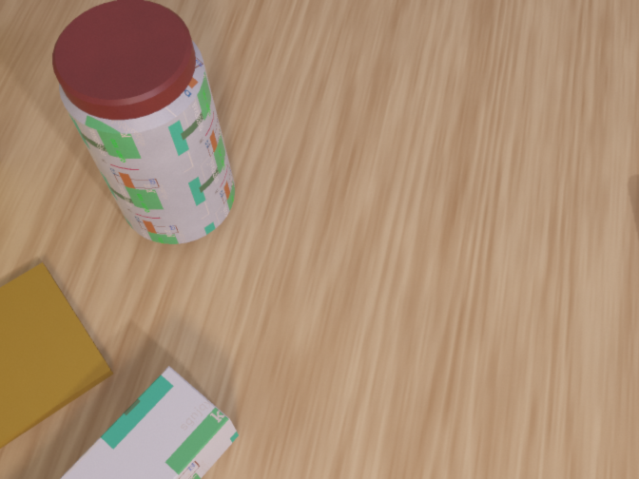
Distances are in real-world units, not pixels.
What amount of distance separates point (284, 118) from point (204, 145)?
12.2cm

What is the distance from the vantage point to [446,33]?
552 millimetres

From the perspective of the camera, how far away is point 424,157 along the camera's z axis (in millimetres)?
503

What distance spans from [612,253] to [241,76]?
0.918 ft

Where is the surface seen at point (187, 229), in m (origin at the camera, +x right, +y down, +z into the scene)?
(-0.079, -0.006, 0.459)

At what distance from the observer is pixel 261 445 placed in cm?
41.9

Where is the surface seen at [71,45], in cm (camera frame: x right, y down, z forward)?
(-11.9, -9.4, 36.9)

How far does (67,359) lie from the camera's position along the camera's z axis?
43.8 centimetres

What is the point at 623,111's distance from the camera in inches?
20.26

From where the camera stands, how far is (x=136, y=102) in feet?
1.162

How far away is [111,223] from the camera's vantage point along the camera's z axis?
0.487 m

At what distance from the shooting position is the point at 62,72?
361 millimetres

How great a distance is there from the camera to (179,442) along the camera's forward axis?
38.3 centimetres

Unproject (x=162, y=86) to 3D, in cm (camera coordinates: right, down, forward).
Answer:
(-7.4, -7.2, 35.6)
